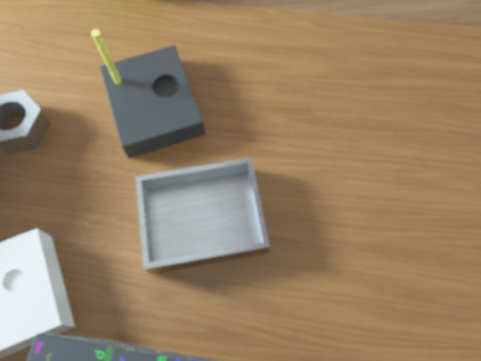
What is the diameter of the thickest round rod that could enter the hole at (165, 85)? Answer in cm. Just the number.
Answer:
2.1
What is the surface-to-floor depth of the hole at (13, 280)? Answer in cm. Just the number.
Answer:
0.3
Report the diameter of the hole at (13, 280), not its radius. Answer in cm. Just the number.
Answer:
1.4
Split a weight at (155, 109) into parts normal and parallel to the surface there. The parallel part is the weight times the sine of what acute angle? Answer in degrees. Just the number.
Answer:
0
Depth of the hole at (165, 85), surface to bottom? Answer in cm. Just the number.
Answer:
0.7
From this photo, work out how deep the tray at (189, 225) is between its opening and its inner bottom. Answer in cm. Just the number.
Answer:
1.6
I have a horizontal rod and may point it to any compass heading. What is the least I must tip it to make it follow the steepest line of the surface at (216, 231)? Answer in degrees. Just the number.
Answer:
0
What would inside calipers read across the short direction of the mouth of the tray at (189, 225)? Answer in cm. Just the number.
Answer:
5.7
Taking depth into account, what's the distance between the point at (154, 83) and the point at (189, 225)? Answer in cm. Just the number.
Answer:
11.2
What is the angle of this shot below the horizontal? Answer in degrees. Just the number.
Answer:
68
